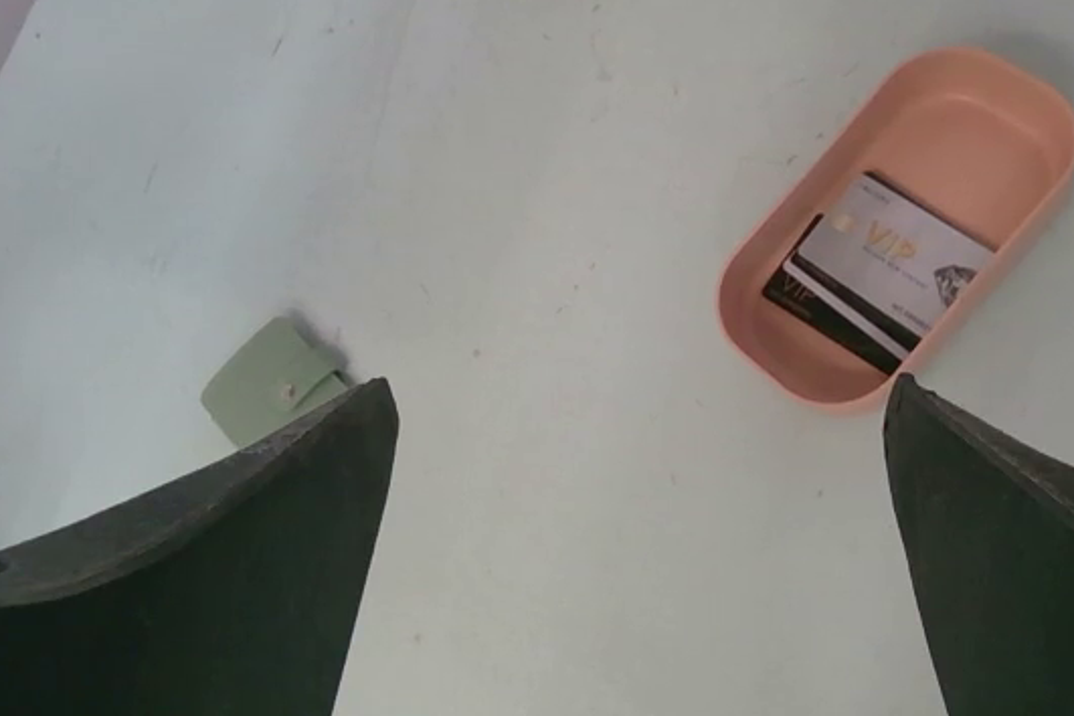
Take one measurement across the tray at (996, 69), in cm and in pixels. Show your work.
Physical size ≈ 19.1 cm
Edge pixels: (768, 377), (1032, 76)
Apparent size = √((1032 − 768)² + (377 − 76)²) = 400 px
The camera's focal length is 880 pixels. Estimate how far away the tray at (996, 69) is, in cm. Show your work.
Depth = focal length × physical size / apparent size = 880 × 19.1 / 400 = 42.0 cm
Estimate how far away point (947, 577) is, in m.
0.12
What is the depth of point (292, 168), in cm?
61.6
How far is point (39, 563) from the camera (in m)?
0.07
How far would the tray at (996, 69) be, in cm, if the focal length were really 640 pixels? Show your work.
Depth = focal length × physical size / apparent size = 640 × 19.1 / 400 = 30.6 cm
